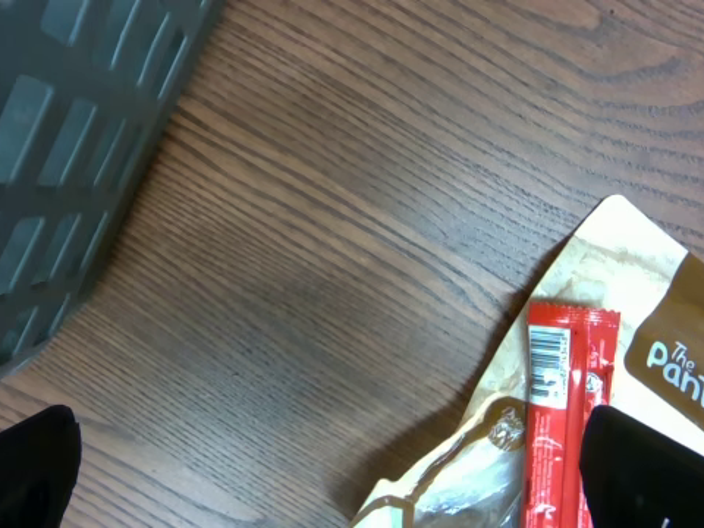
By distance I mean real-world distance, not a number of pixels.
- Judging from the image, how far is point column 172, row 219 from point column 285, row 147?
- about 6.5 centimetres
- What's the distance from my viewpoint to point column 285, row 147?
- about 22.2 centimetres
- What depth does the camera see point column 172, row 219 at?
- about 22.5 centimetres
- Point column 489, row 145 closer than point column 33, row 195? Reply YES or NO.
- NO
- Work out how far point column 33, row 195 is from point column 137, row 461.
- about 16.3 centimetres
